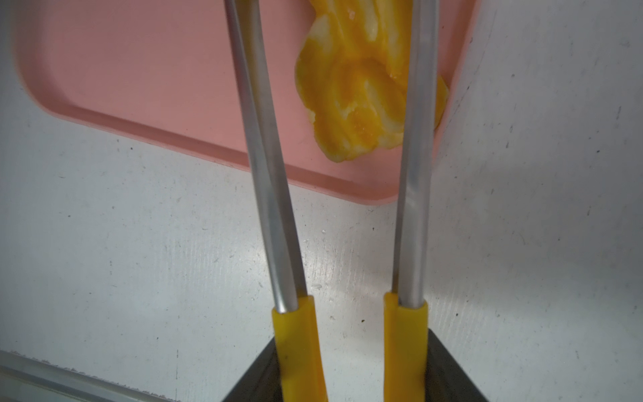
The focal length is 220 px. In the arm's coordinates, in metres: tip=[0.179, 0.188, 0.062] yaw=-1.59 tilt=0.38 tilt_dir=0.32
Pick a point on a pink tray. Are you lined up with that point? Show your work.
Pink tray: pixel (126, 66)
Where the gripper would land: (352, 283)
Error right in the image ≈ -0.143 m
Error up in the image ≈ 0.128 m
Image right, in the arm's axes = (cos(yaw), sin(yaw)) = (cos(-1.59), sin(-1.59)) = (-0.019, -1.000)
Image up, in the arm's axes = (-sin(yaw), cos(yaw)) = (1.000, -0.019)
Move = error right * image right + error up * image up = -0.143 * (-0.019, -1.000) + 0.128 * (1.000, -0.019) = (0.131, 0.141) m
New position = tip + move = (0.179, 0.188) + (0.131, 0.141) = (0.310, 0.329) m
Length of the move = sqrt(0.131^2 + 0.141^2) = 0.192 m
Lined up (within 0.02 m)? 0.192 >= 0.02, so no
